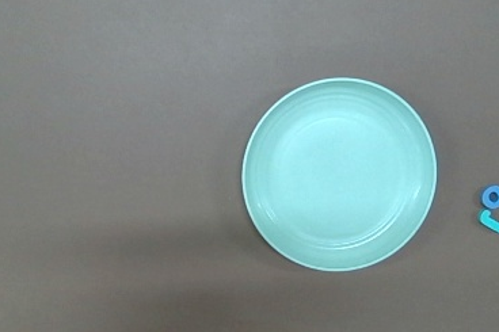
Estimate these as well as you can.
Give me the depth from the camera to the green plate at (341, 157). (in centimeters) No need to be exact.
55 cm
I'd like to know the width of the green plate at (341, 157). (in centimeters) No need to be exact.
20 cm
